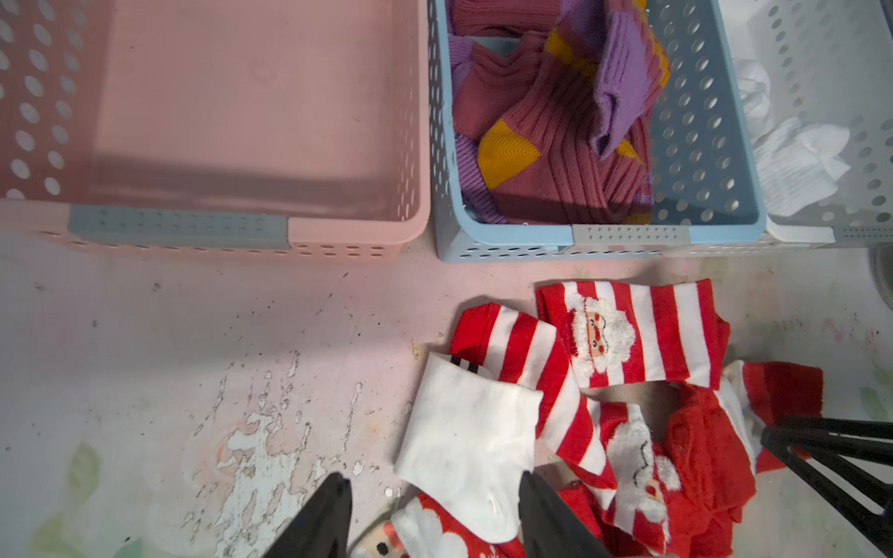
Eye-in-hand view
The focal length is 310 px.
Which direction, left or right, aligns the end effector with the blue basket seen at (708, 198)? right
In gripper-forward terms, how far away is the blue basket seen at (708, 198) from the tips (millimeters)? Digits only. 172
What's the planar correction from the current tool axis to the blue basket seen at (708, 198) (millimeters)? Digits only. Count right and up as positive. 199, 46
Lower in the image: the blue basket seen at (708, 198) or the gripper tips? the gripper tips
